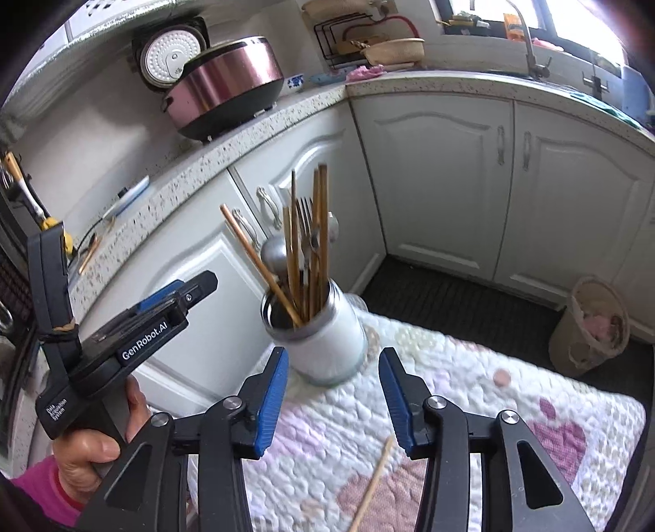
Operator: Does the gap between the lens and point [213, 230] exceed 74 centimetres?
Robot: no
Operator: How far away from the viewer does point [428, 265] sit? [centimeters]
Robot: approx. 97.0 centimetres
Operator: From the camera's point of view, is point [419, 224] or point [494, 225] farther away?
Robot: point [419, 224]
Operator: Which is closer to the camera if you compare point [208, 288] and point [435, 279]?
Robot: point [208, 288]
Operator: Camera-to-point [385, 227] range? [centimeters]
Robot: approx. 95.4 centimetres
